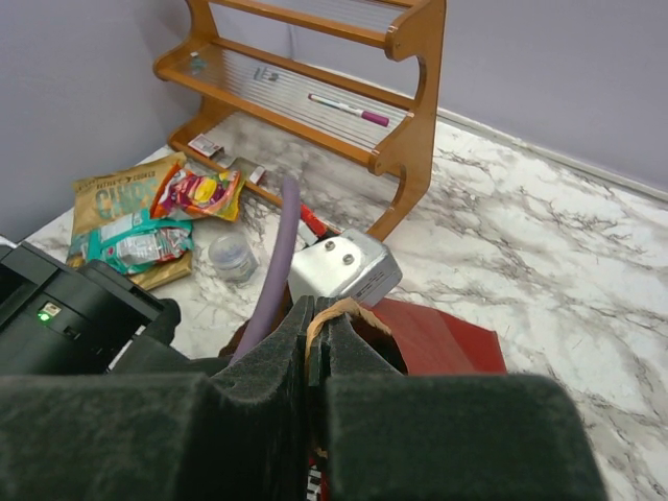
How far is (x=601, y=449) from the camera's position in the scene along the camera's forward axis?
0.43 m

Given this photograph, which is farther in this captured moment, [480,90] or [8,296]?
[480,90]

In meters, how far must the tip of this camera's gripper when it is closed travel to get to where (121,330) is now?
0.13

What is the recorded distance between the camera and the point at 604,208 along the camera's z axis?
0.63 meters

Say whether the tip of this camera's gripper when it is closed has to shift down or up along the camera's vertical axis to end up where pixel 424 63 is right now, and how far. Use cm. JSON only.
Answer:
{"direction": "up", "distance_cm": 24.3}

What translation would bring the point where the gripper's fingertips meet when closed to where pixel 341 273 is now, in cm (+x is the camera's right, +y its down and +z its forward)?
(1.0, -0.7, 6.8)

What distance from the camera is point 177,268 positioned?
636 millimetres

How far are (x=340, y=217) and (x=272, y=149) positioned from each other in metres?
0.23

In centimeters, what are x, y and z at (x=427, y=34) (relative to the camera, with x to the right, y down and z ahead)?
(10.3, -24.6, 46.1)

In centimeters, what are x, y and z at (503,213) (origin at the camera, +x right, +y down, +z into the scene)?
(26.4, -6.1, 64.4)

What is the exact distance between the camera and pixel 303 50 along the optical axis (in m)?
1.01

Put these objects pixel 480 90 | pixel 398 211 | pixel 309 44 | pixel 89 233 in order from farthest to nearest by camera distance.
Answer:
pixel 309 44
pixel 480 90
pixel 89 233
pixel 398 211

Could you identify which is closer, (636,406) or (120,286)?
(120,286)

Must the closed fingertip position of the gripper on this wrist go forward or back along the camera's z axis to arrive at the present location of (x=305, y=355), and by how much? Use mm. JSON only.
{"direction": "back", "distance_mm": 56}

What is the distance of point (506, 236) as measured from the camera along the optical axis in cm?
61.7

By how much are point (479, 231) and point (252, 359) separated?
0.59m

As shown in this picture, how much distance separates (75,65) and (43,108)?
0.09 metres

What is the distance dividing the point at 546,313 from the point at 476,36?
0.47m

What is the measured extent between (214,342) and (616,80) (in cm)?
68.6

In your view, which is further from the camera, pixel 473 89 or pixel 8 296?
pixel 473 89

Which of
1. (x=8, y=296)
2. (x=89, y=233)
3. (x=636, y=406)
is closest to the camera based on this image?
(x=8, y=296)

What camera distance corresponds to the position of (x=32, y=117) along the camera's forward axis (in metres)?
0.69

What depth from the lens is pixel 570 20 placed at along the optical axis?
578mm

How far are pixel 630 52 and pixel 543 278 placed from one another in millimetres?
330

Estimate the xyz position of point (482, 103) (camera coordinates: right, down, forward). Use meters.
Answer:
(0.274, -0.278, 0.763)

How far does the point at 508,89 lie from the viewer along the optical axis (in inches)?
27.94

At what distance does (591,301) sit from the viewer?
53.7 centimetres
